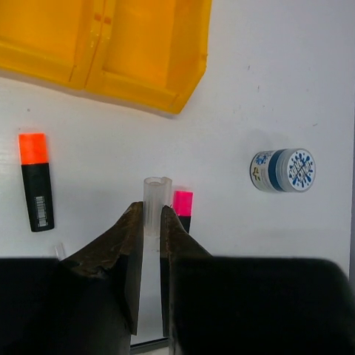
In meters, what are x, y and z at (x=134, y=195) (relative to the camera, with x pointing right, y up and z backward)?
(-0.054, -0.023, -0.367)

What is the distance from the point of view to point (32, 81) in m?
0.310

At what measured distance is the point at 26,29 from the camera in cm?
30.4

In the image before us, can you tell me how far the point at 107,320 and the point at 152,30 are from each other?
386 mm

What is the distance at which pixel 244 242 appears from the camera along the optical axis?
18.01 inches

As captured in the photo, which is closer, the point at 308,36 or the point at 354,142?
the point at 308,36

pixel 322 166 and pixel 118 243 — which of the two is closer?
pixel 118 243

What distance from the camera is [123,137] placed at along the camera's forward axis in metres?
0.361

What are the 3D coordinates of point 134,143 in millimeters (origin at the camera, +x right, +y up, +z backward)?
(-54, 44, -368)

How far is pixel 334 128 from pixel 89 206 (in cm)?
48.9

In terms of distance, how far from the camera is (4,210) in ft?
0.965

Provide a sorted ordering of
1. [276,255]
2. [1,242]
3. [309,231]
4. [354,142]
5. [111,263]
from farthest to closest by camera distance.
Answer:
1. [354,142]
2. [309,231]
3. [276,255]
4. [1,242]
5. [111,263]

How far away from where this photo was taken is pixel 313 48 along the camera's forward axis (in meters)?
0.545

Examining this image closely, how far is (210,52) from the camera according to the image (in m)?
0.429

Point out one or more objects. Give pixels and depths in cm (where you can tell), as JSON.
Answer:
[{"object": "pink-capped highlighter", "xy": [183, 200], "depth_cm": 38.6}, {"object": "yellow-orange tray", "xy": [149, 88], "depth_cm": 33.1}, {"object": "orange-capped highlighter", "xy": [36, 182], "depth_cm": 29.7}, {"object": "short clear plastic cap", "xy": [158, 195]}]

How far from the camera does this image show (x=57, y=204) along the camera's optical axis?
12.62 inches

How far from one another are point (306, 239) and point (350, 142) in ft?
0.752

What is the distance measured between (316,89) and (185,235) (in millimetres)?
545
